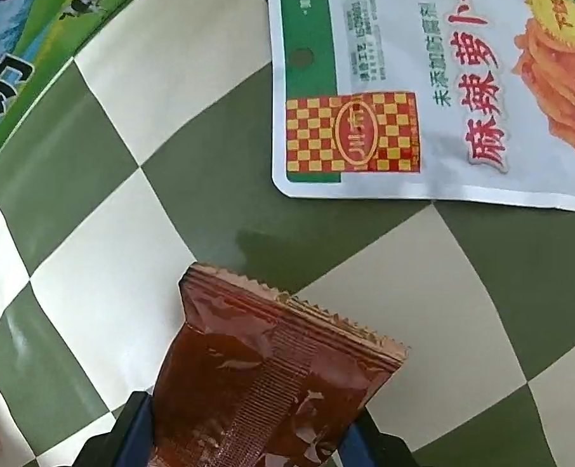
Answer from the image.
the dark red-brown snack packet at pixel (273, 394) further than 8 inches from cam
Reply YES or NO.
NO.
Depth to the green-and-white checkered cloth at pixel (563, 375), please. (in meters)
Roughly 0.130 meters.
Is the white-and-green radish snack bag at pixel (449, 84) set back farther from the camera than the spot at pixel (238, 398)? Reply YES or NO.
YES.
